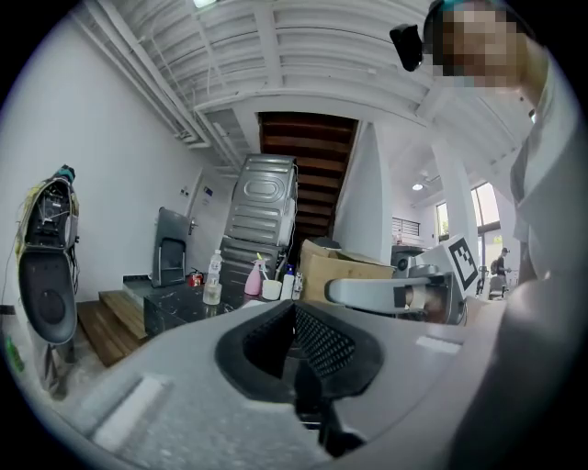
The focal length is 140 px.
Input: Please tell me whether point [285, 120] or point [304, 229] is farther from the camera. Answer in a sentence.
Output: Between point [304, 229] and point [285, 120], the one that lies farther from the camera is point [304, 229].
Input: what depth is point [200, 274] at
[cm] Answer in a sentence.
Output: By my estimate, point [200, 274] is 127 cm from the camera.
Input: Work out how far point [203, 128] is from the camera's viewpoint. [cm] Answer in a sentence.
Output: Point [203, 128] is at a depth of 155 cm.
